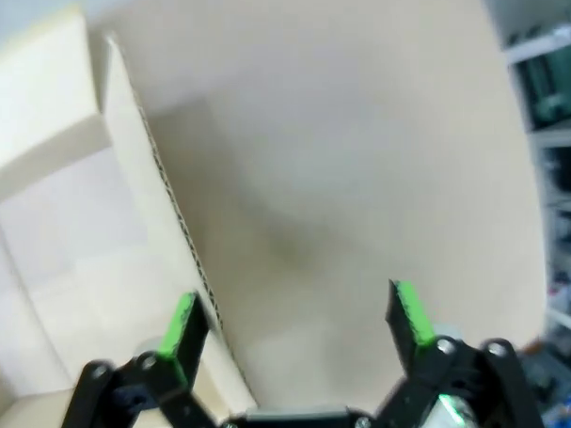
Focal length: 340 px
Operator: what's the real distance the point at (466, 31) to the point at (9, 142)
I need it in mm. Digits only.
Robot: 486
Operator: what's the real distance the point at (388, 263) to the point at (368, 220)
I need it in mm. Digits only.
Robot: 55
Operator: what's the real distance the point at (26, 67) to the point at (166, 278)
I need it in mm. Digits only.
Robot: 241
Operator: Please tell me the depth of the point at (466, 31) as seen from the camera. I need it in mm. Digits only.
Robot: 335
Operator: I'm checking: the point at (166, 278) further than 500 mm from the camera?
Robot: No
